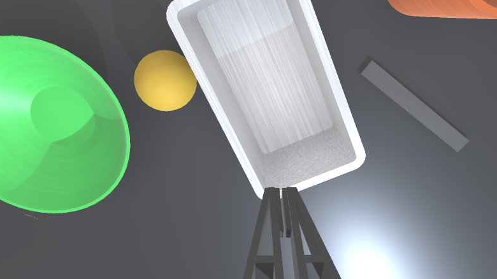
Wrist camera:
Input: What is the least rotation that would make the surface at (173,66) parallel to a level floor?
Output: 49°
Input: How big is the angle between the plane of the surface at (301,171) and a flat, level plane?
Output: 90°
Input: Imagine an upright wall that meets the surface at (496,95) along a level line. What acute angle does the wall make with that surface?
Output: 90°
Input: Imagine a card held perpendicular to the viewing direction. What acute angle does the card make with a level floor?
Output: 22°
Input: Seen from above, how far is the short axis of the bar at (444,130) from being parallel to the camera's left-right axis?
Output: 56°
